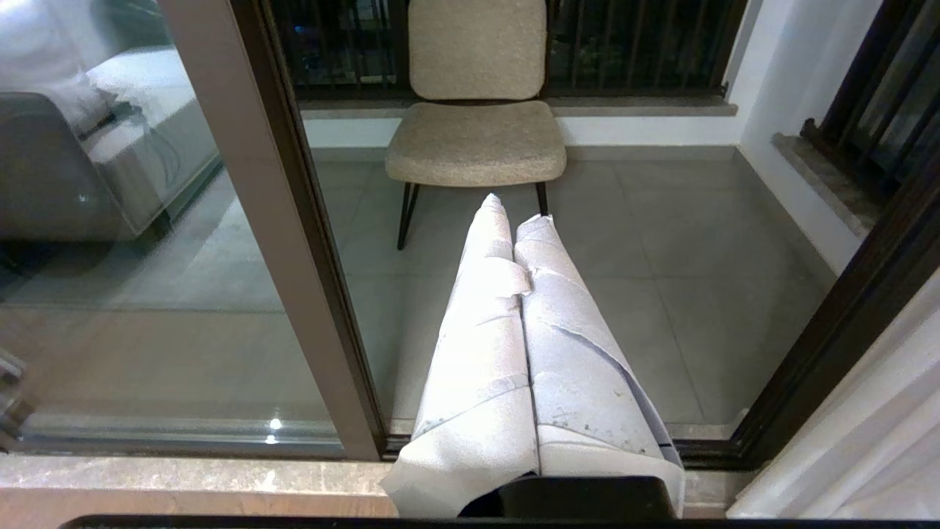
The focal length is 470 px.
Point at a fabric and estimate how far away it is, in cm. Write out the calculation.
Position in the image: (461, 145)
Endpoints: (389, 145), (563, 143)
Apparent span = sqrt((563 - 389)^2 + (145 - 143)^2) = 174 px
Physical span: about 60.9 cm
Distance from the camera = focal length * physical span / apparent span = 470 * 60.9 / 174 = 164.5 cm
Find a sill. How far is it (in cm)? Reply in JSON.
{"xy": [569, 107], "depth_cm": 213.7}
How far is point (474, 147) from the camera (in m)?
1.672
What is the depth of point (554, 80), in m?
2.185
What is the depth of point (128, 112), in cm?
57.3
